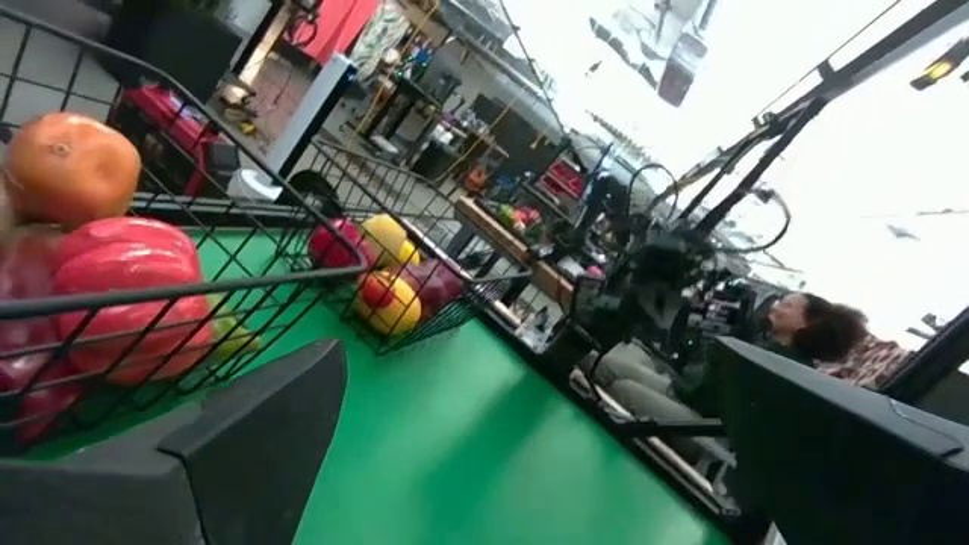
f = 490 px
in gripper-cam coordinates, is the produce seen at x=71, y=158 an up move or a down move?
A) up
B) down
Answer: A
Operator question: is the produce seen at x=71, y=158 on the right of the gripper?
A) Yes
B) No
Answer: B
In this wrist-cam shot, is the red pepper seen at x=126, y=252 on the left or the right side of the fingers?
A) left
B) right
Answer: A
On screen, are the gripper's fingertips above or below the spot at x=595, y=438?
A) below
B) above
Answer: B
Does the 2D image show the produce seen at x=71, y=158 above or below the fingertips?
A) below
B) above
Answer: B
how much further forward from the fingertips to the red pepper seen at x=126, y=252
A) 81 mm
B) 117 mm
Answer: B
